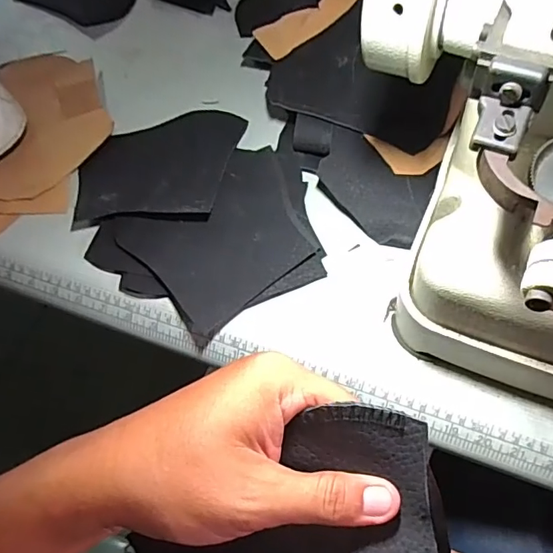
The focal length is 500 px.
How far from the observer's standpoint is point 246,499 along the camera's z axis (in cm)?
19.9

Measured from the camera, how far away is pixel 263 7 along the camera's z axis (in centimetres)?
61.5

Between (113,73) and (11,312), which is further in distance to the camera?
(11,312)

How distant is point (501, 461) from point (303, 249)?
0.738 feet

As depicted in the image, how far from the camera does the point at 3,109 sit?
20.07 inches

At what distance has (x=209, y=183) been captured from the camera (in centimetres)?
46.5

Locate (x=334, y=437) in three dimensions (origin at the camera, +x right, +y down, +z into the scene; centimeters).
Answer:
(2.7, 7.4, 22.2)

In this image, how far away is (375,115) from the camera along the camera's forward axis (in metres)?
0.474

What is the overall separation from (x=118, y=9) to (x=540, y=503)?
2.284 ft

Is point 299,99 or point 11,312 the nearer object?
point 299,99

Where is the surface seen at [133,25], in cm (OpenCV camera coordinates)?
(-15.8, -27.7, 62.7)

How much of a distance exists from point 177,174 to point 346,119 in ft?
0.524

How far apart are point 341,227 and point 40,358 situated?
84.3 centimetres

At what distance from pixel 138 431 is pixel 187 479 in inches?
1.21

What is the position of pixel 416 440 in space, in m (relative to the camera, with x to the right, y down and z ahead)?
(0.064, 0.075, 0.218)

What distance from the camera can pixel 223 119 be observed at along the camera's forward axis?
0.529m

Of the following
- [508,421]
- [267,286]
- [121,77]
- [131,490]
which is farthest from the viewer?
[121,77]

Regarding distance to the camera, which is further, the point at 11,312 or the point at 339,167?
the point at 11,312

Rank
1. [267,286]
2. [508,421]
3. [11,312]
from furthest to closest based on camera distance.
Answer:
[11,312], [267,286], [508,421]

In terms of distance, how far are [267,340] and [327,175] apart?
154 mm

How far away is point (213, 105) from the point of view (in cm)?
54.6

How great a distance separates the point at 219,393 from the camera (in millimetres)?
214

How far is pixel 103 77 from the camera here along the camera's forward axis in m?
0.581
